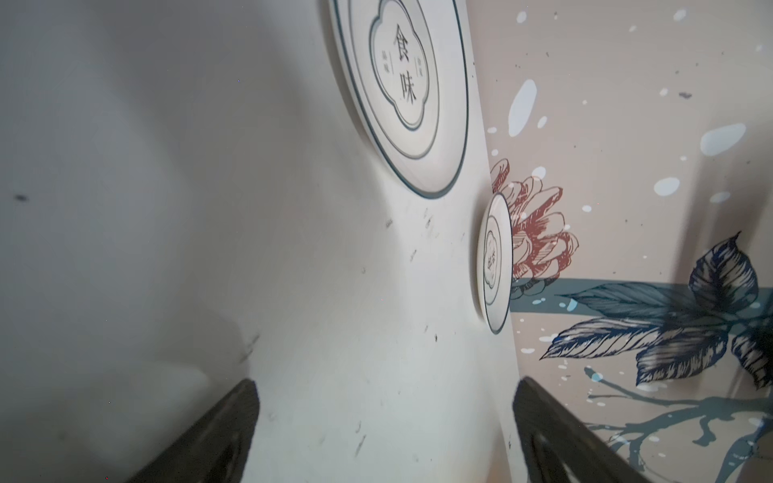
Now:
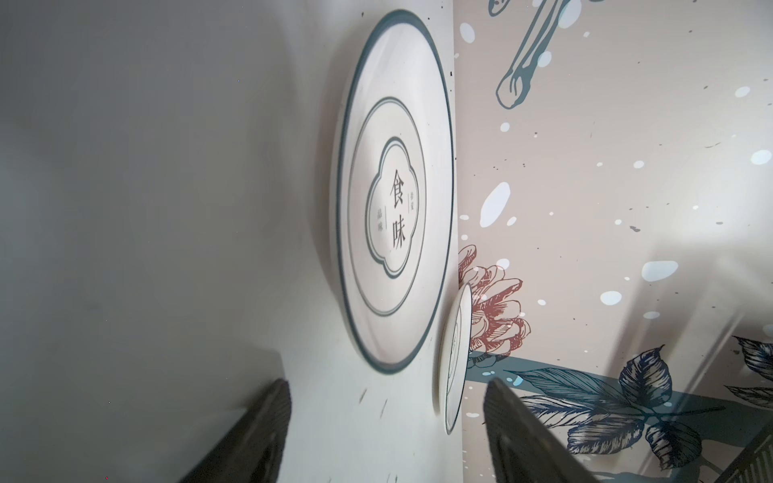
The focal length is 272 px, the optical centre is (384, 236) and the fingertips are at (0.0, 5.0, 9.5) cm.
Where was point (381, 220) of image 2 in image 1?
[387, 62]
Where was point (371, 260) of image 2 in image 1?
[380, 92]
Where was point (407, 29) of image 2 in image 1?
out of view
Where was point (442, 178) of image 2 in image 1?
[453, 64]
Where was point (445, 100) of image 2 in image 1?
out of view
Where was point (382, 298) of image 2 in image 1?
[398, 138]
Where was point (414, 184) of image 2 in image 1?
[421, 51]
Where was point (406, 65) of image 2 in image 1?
out of view
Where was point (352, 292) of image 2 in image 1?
[364, 100]
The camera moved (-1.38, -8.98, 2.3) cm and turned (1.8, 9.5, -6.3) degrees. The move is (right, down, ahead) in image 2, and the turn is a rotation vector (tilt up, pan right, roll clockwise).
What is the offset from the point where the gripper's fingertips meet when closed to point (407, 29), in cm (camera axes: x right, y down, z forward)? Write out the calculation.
Match in image 1: out of view, so can't triangulate
Depth by eye ~ 13.3 cm
Right of the camera ~ 1.1 cm
Down from the camera ~ -9.5 cm
Offset = (right, down, depth) - fingertips = (1.1, -9.5, 13.3) - (0.0, 5.0, 9.5) = (1.1, -14.5, 3.8) cm
If I closed now, would that point be between the fingertips? no
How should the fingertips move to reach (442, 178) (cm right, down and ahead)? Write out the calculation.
Match in image 1: (453, 64)
Lens distortion: small, but non-square pixels can throw off triangulation
Depth by eye ~ 23.2 cm
Right of the camera ~ 4.9 cm
Down from the camera ~ -4.6 cm
Offset = (right, down, depth) - fingertips = (4.9, -4.6, 23.2) - (0.0, 5.0, 9.5) = (4.9, -9.6, 13.7) cm
If I closed now, would that point be between the fingertips? no
